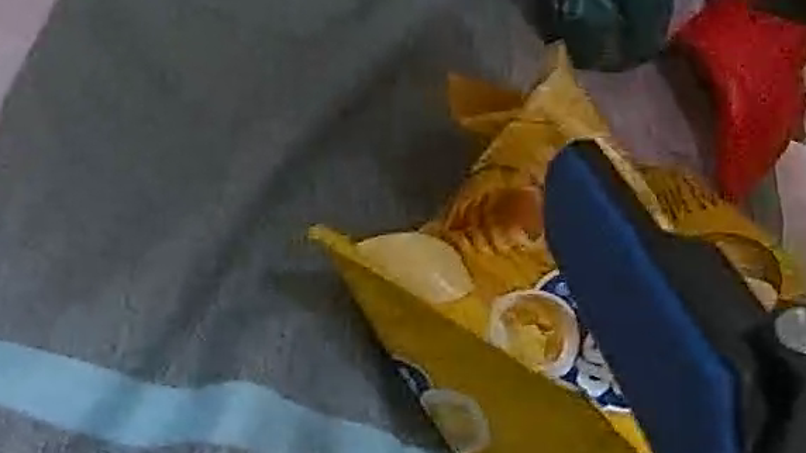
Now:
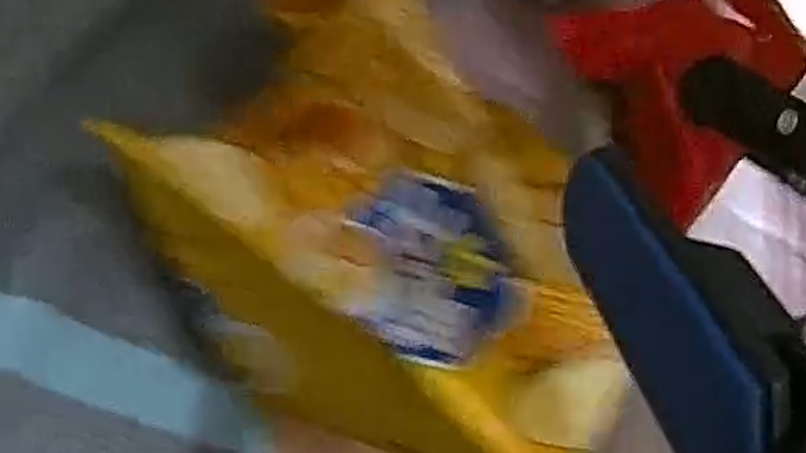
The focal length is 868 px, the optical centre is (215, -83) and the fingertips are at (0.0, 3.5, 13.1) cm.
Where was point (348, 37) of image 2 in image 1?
[529, 129]
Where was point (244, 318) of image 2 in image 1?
[448, 387]
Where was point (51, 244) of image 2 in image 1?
[273, 337]
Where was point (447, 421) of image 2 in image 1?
out of view
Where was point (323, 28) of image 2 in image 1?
[507, 126]
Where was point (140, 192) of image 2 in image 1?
[353, 285]
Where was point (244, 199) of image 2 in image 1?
[439, 279]
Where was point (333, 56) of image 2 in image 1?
[515, 148]
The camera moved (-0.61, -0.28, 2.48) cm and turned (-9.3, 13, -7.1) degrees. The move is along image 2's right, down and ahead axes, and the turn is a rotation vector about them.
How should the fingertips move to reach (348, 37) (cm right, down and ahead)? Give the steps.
Match in image 1: (529, 129)
Lens distortion: too large to triangulate
Depth by eye: about 17.9 cm
Right of the camera = (x - centre x) * depth / focal length = (348 - 215) * 17.9 / 868 = 2.7 cm
Down from the camera = (y - centre y) * depth / focal length = (37 - (-83)) * 17.9 / 868 = 2.5 cm
From the fingertips = (right, down, depth) - fingertips = (2.7, 2.5, 17.9) - (0.0, 3.5, 13.1) = (2.7, -1.0, 4.8) cm
If I closed now, would that point be between the fingertips? no
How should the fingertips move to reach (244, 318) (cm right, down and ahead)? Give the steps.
Match in image 1: (448, 387)
Lens distortion: too large to triangulate
Depth by eye: about 15.7 cm
Right of the camera: about 0.6 cm
Down from the camera: about 7.9 cm
From the fingertips = (right, down, depth) - fingertips = (0.6, 7.9, 15.7) - (0.0, 3.5, 13.1) = (0.6, 4.4, 2.6) cm
If I closed now, would that point be between the fingertips? no
